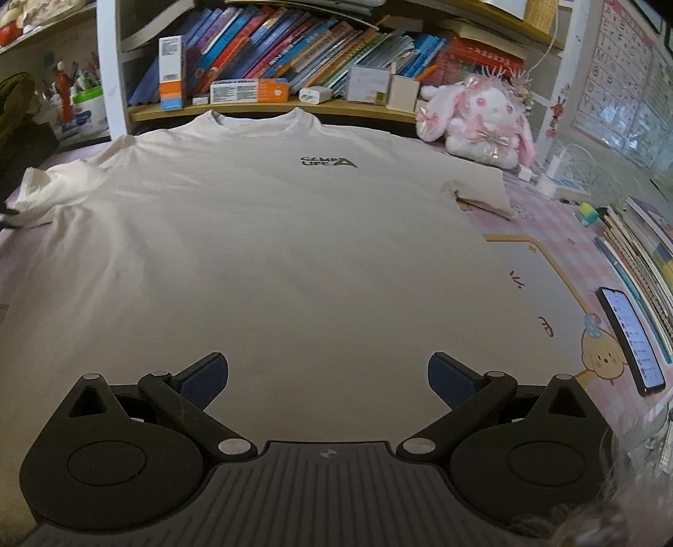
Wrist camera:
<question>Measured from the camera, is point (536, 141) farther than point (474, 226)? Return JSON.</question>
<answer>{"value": true}</answer>
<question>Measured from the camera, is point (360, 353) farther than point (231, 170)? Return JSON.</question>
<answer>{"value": false}</answer>
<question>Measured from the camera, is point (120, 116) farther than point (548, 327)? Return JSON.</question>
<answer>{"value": true}</answer>
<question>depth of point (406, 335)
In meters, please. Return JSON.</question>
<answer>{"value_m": 0.228}</answer>
